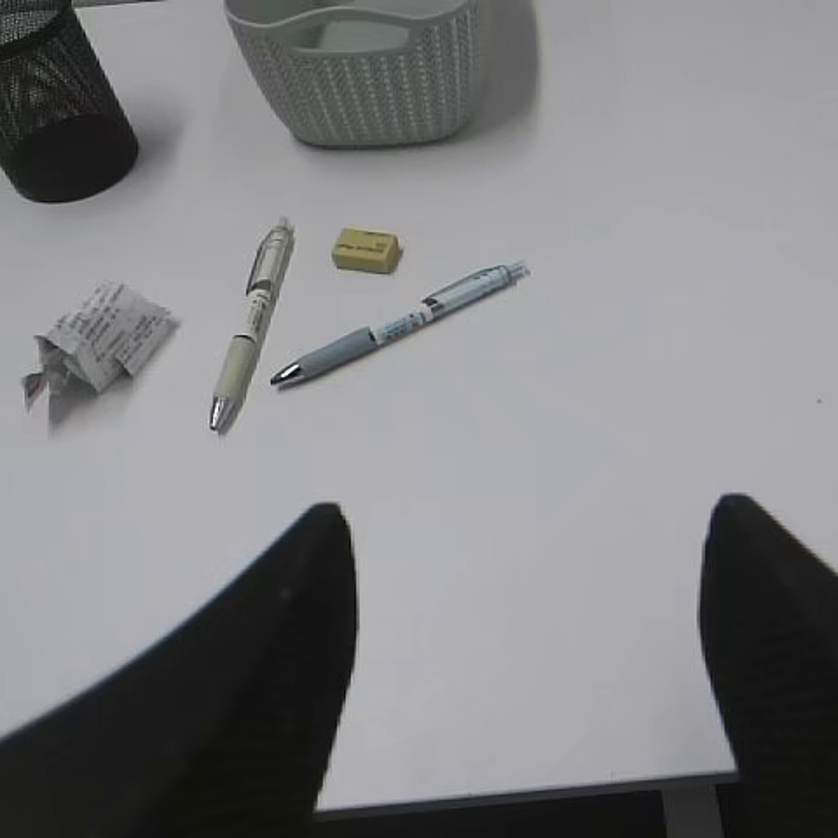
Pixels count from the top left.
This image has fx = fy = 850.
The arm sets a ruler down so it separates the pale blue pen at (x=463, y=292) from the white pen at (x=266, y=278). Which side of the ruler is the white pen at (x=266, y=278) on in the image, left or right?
left

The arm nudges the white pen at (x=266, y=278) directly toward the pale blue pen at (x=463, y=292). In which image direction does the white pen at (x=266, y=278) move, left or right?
right

